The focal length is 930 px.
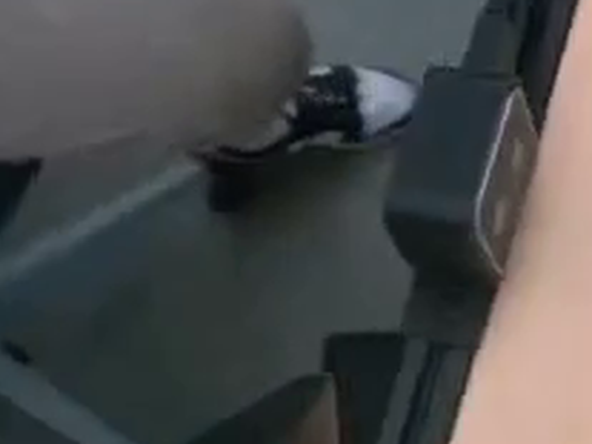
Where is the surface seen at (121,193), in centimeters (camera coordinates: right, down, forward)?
(-19.9, -3.3, 118.5)

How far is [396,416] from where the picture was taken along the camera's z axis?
0.859ft

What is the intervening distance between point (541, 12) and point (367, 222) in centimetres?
81.8

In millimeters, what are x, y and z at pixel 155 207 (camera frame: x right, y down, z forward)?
(-162, -16, 1194)

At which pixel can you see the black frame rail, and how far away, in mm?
[413, 428], 259 mm

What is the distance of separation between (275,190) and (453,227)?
3.061ft

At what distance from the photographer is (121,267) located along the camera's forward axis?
1.179 m

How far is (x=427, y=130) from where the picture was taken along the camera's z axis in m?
0.231

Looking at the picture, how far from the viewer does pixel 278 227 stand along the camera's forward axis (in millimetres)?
1139

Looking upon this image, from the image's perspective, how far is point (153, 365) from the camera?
3.680ft

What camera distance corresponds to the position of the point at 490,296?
0.867 feet

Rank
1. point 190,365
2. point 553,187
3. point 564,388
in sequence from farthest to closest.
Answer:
point 190,365 → point 553,187 → point 564,388

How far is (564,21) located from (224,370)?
850 mm

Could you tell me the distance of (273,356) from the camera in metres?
1.084

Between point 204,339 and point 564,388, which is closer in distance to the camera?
point 564,388

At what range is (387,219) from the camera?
233 millimetres

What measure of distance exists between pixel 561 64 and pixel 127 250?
94.3cm

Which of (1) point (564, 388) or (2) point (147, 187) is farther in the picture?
(2) point (147, 187)
